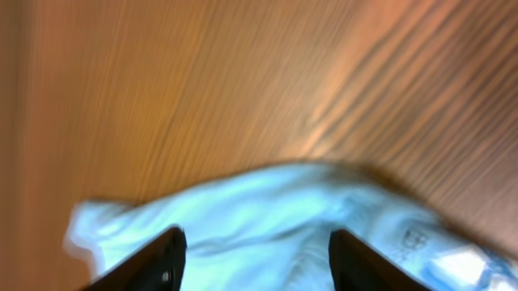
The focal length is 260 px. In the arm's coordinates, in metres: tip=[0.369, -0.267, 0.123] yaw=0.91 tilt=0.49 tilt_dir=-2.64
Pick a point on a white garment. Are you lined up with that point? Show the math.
White garment: at (257, 217)
Going straight down, the gripper lands at: (327, 154)
Gap right in the picture ≈ -0.061 m
Gap up in the picture ≈ -0.070 m
Picture right, in the arm's axes = (cos(yaw), sin(yaw)) = (cos(0.91), sin(0.91)) = (0.614, 0.790)
Picture up, in the arm's axes = (-sin(yaw), cos(yaw)) = (-0.790, 0.614)
Move = gap right × picture right + gap up × picture up = -0.061 × (0.614, 0.790) + (-0.070) × (-0.790, 0.614) = (0.018, -0.091) m
Goal = tip + move = (0.369, -0.267) + (0.018, -0.091) = (0.387, -0.358) m
Length of the move = √(0.018² + (-0.091)²) = 0.093 m
Lined up (within 0.02 m)? 0.093 ≥ 0.02, so no
